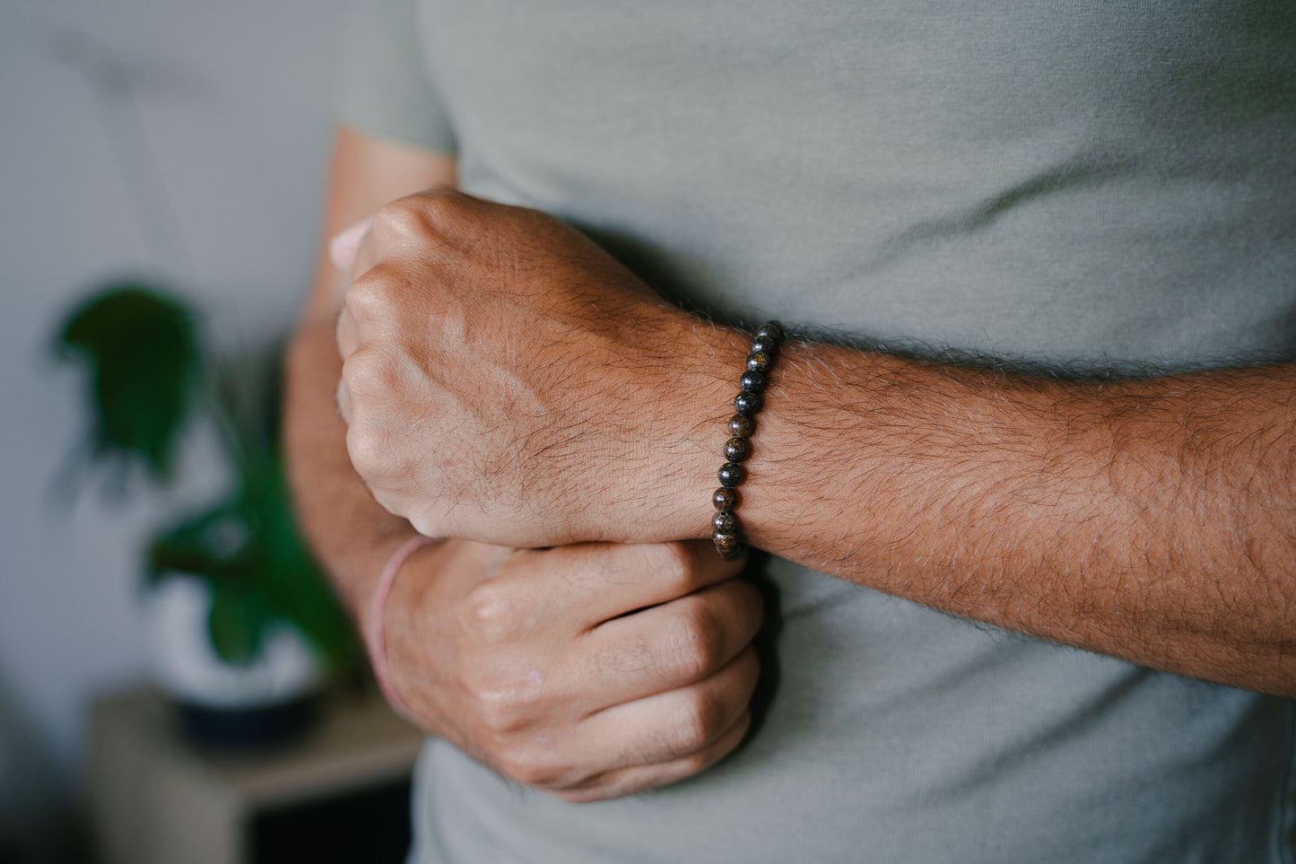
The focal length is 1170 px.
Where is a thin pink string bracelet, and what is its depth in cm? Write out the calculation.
Position in the image: (378, 622)
Edges: (392, 709), (402, 544)
Span in pixels = sqrt((402 - 392)**2 + (709 - 544)**2) = 165 px
Real span ~ 5.4 cm
Distance = focal length * real span / span in pixels = 1170 * 5.4 / 165 = 38.3 cm
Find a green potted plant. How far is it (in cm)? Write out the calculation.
Position in the image: (226, 546)
Edges: (128, 282), (284, 733)
Span in pixels = sqrt((284 - 128)**2 + (733 - 282)**2) = 477 px
Real span ~ 31.9 cm
Distance = focal length * real span / span in pixels = 1170 * 31.9 / 477 = 78.2 cm
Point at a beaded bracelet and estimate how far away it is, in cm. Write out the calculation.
Position in the image: (740, 440)
Edges: (722, 557), (766, 323)
Span in pixels = sqrt((766 - 722)**2 + (557 - 323)**2) = 238 px
Real span ~ 6.0 cm
Distance = focal length * real span / span in pixels = 1170 * 6.0 / 238 = 29.5 cm
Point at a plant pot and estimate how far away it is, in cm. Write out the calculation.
Position in the image: (223, 684)
Edges: (148, 611), (305, 729)
Span in pixels = sqrt((305 - 148)**2 + (729 - 611)**2) = 196 px
Real span ~ 13.1 cm
Distance = focal length * real span / span in pixels = 1170 * 13.1 / 196 = 78.2 cm
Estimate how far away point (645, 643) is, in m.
0.310
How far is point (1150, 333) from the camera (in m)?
0.317
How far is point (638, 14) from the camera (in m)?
0.342
